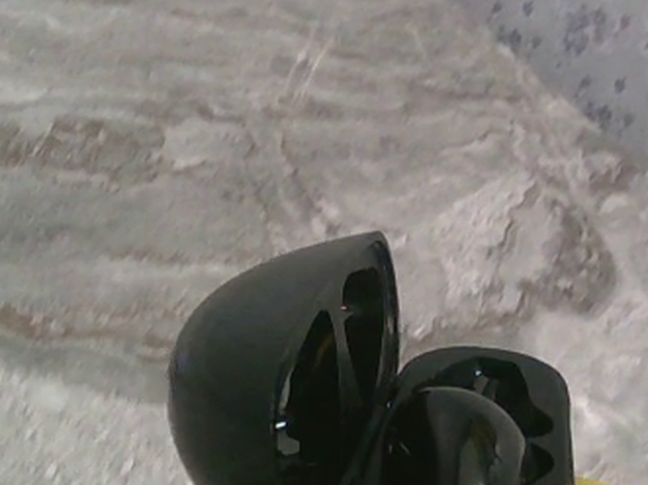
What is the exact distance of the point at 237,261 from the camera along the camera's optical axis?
1.130 feet

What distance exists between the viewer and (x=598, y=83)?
676mm

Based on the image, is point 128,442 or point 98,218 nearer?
point 128,442

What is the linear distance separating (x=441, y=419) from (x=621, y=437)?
12.86 inches

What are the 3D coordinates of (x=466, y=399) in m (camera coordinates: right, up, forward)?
(0.013, -0.015, 0.071)

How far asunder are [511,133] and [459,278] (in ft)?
0.59

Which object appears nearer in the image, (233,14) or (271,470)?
(271,470)

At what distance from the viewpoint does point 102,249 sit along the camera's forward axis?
321mm

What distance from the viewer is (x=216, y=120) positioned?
41.1 cm

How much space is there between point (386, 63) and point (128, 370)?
32.2cm

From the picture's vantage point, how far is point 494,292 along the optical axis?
1.307 ft

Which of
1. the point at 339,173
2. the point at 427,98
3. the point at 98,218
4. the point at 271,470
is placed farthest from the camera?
the point at 427,98

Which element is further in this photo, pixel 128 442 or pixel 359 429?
pixel 128 442

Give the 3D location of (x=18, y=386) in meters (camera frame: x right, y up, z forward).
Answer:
(-0.099, -0.047, 0.266)

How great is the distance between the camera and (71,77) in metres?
0.39

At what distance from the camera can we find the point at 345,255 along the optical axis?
0.09 m

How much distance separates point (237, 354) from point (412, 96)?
18.25 inches

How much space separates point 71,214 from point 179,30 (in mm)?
173

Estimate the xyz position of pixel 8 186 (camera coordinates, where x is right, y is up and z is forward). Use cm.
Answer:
(-12.4, 2.2, 32.6)

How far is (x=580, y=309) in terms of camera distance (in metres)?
0.42

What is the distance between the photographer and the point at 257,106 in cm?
43.5

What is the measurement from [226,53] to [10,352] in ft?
0.80

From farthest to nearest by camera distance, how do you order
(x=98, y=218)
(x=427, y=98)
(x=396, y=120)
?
(x=427, y=98) > (x=396, y=120) > (x=98, y=218)
